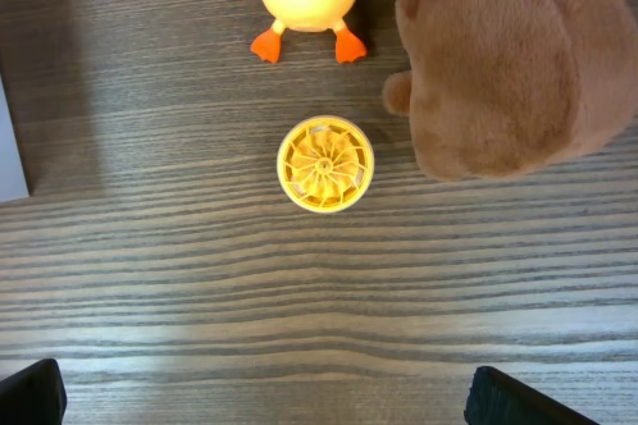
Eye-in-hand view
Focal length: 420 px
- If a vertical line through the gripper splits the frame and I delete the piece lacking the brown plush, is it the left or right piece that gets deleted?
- left
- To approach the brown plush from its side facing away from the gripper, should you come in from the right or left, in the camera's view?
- right
